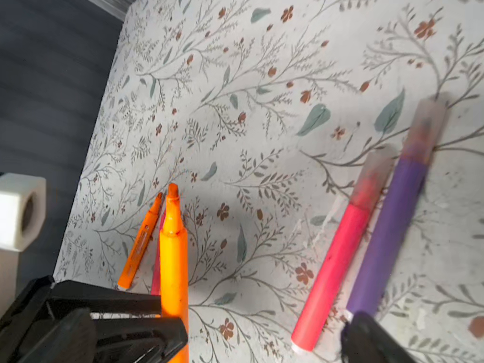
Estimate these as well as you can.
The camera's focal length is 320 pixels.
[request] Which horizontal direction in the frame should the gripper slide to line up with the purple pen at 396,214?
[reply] Right
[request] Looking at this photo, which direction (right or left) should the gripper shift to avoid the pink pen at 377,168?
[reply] Left
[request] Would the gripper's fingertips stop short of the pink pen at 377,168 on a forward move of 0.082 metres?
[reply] Yes
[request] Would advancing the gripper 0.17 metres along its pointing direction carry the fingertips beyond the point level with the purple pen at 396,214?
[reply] Yes
